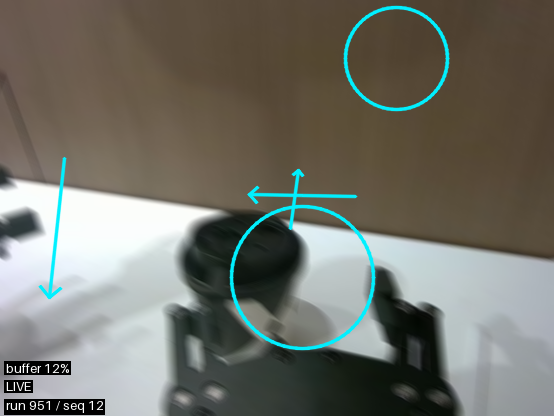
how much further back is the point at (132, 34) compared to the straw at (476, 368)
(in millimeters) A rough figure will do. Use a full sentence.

Subtracting the depth of the straw at (476, 368) from that of the point at (132, 34) gives 156 mm.

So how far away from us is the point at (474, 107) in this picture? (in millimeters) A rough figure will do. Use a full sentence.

The distance from the camera to the point at (474, 107) is 342 mm.

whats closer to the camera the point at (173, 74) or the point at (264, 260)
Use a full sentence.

Of the point at (173, 74) and the point at (264, 260), the one in front from the camera's view is the point at (264, 260).

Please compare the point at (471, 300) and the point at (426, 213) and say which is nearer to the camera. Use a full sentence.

Checking the point at (471, 300) against the point at (426, 213), the one with less depth is the point at (471, 300).

